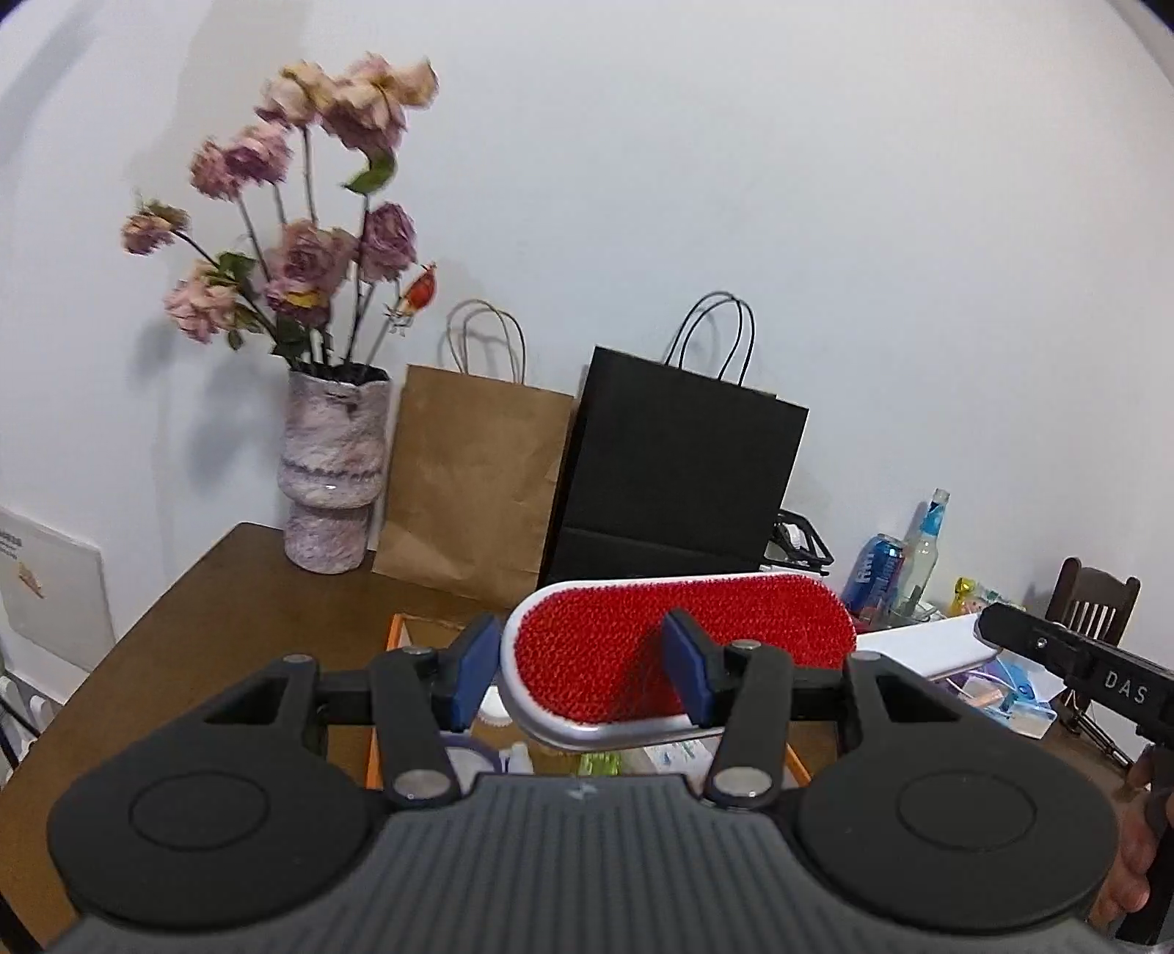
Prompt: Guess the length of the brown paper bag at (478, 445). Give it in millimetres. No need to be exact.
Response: 343 mm.

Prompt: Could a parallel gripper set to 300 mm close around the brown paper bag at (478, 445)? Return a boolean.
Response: True

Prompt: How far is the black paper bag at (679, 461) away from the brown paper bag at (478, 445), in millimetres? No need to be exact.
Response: 228 mm.

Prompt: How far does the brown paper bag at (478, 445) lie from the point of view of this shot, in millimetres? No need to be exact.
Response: 625 mm.

